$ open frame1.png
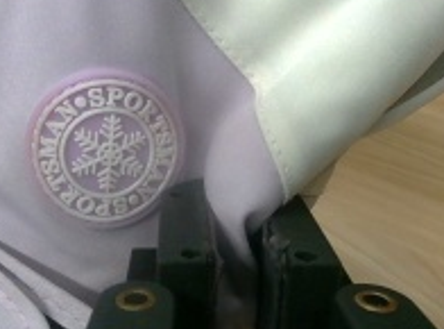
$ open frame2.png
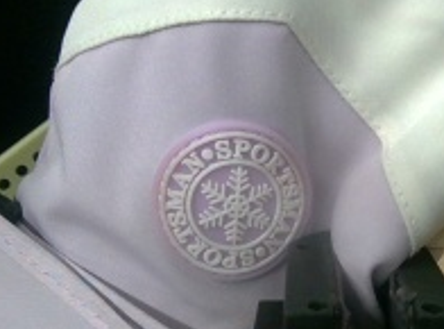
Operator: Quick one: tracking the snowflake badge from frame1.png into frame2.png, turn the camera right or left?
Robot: right
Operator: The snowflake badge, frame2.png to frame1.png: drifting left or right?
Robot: left
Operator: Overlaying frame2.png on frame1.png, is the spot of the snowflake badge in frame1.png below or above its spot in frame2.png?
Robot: above
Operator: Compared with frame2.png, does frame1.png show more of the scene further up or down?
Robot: down
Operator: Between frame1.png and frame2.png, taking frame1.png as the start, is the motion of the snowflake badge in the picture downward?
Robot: yes
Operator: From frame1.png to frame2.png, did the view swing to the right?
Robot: no
